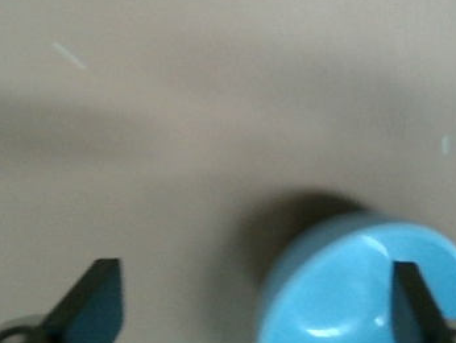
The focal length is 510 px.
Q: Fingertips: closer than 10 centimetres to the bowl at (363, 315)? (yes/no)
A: no
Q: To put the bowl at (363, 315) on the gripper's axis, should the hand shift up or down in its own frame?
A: down
